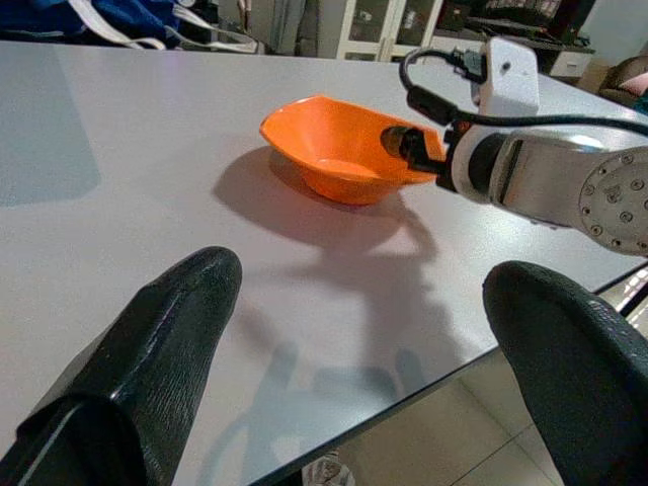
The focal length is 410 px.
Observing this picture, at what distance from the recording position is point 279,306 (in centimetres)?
27.7

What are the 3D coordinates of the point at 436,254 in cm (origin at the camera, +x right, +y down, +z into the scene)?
(9.2, 0.8, 35.9)

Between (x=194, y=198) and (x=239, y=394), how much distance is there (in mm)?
194

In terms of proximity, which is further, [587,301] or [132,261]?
[132,261]

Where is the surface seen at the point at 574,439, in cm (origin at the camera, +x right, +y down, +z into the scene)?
(4.2, 3.3, 7.1)

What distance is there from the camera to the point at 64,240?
29.0cm

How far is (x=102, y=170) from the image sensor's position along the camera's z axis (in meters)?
0.370

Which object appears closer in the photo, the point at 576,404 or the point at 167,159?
the point at 576,404

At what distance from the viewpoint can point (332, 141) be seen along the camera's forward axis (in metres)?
0.472

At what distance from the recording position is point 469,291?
0.329 metres

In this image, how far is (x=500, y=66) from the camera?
0.305 m

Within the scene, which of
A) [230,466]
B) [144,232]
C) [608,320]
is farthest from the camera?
[144,232]

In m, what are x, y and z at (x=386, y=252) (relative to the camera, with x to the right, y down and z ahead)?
(0.047, 0.006, 0.347)

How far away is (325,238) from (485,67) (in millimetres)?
179

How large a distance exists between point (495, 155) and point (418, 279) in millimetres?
108

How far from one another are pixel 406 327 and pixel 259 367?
105 millimetres

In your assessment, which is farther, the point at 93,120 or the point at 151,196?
the point at 93,120

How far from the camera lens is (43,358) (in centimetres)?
21.5

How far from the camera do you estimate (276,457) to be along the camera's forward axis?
0.663 ft

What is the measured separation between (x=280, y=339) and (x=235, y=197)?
16.2 centimetres

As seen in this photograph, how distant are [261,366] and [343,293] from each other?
8.6 cm

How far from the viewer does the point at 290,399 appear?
226 millimetres

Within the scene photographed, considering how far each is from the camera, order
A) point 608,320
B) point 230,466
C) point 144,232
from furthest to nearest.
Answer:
point 144,232 → point 230,466 → point 608,320
